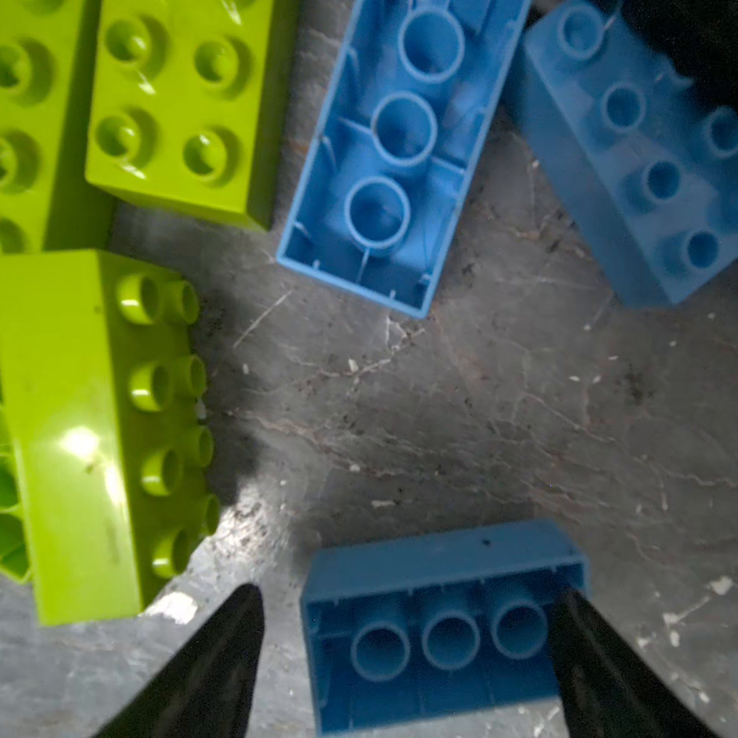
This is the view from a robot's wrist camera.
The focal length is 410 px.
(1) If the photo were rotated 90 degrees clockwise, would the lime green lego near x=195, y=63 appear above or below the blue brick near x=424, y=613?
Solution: above
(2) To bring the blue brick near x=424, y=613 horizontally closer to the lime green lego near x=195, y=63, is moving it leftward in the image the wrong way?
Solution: no
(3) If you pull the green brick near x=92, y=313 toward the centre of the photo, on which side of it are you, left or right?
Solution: right
